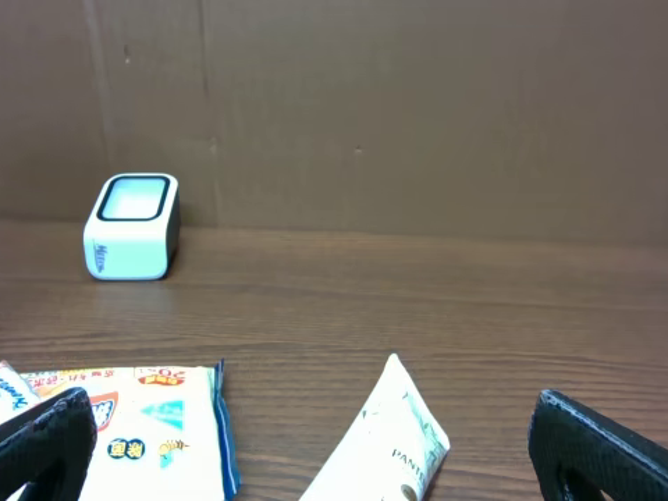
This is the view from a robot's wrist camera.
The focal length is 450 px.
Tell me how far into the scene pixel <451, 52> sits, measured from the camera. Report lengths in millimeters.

535

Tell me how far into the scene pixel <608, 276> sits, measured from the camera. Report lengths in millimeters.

547

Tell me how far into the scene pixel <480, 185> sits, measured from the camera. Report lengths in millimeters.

608

